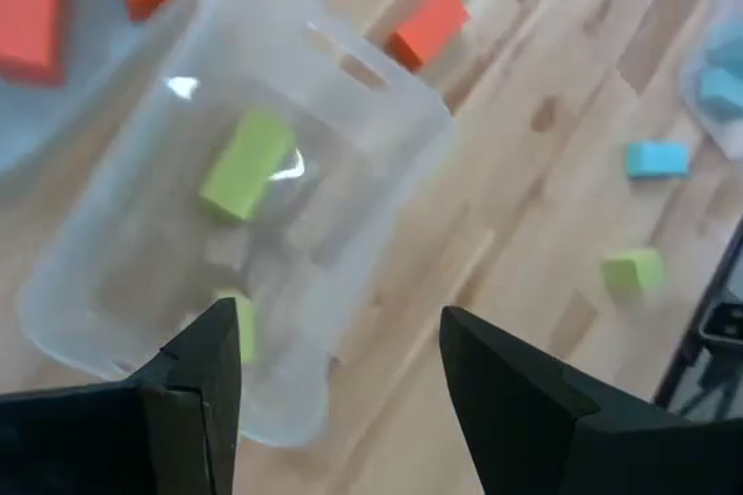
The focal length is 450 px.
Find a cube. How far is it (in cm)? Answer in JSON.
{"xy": [654, 158], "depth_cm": 39.0}
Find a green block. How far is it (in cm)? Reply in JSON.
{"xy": [256, 150], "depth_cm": 25.4}
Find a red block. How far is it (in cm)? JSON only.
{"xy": [24, 22], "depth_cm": 21.7}
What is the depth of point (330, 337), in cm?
29.1
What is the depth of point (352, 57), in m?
0.31
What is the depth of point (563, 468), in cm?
6.1
